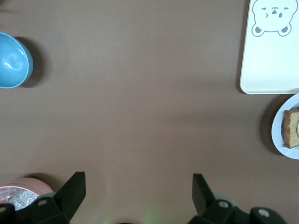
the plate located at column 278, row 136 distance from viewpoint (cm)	52.1
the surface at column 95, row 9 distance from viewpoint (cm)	46.5
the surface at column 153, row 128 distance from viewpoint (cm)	54.6
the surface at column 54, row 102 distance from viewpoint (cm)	52.6
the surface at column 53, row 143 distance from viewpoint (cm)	55.9
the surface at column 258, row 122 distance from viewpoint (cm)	54.2
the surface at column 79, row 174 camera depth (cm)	14.3
